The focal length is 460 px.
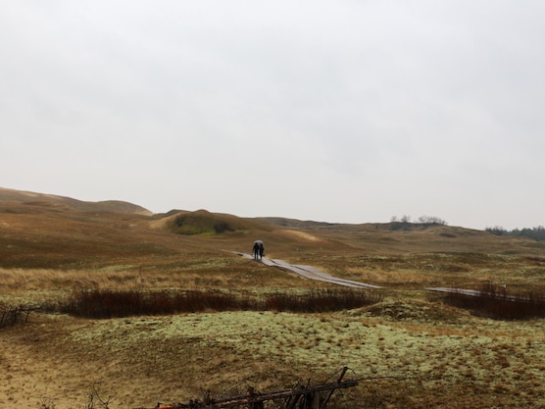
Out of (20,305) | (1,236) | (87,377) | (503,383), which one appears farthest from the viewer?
(1,236)

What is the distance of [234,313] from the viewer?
80.6ft

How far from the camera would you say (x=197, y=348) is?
18.7m

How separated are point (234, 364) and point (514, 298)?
26.1 m

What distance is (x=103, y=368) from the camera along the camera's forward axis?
706 inches

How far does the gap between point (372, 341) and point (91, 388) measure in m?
11.0

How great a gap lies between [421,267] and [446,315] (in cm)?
3653

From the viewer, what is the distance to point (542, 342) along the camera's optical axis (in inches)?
689

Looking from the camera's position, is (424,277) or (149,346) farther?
(424,277)

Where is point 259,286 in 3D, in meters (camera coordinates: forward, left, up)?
(40.09, 1.14, -7.11)

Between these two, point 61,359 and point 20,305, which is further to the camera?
point 20,305

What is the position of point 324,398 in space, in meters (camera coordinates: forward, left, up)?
(13.08, -1.47, -5.46)

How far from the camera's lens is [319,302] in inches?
1262

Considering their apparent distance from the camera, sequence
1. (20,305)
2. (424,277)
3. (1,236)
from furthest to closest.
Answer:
(1,236)
(424,277)
(20,305)

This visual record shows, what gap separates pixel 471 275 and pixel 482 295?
25159mm

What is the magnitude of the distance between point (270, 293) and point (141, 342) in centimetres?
1624

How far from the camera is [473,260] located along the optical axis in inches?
2845

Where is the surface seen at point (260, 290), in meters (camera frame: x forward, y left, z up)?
(37.21, 0.98, -6.91)

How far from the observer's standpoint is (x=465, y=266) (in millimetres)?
66674

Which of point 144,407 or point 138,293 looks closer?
point 144,407

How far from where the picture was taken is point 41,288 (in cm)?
3670

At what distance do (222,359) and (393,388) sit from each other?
249 inches

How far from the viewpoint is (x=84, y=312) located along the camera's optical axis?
93.4 feet
